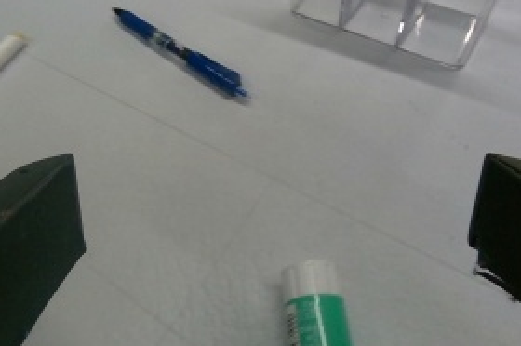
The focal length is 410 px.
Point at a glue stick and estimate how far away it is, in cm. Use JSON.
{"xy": [319, 335], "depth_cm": 15.3}
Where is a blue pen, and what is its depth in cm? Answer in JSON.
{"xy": [222, 77], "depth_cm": 26.3}
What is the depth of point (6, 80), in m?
0.30
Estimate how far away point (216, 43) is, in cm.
29.6
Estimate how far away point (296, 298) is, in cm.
16.4
